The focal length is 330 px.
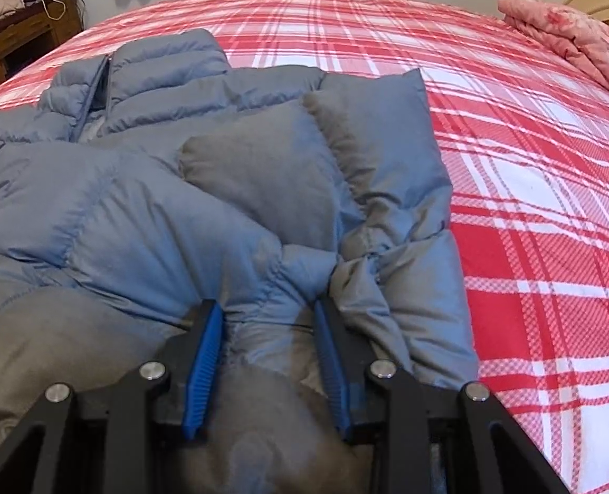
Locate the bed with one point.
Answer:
[563, 212]

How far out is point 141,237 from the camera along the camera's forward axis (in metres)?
0.106

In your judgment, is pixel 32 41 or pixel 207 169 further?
pixel 32 41

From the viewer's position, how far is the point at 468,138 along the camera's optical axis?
0.679 feet

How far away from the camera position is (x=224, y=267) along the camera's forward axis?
10.8cm

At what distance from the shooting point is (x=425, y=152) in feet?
0.427

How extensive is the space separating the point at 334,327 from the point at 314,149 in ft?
0.229

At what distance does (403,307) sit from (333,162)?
0.205 ft

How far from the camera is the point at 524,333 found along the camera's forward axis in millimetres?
112

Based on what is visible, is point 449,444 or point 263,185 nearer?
point 449,444

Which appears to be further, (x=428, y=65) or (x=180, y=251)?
(x=428, y=65)

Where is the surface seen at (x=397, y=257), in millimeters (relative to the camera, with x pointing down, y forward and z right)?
(4, 110, 33)

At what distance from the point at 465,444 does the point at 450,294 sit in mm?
55

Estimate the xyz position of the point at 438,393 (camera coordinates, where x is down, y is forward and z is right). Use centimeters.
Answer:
(3.8, 7.3, 3.6)

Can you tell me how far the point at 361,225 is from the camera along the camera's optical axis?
0.119 m

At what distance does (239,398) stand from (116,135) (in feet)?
0.505

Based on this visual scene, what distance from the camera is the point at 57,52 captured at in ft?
1.505

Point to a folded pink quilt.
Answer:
(591,44)

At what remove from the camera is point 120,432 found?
0.050 m
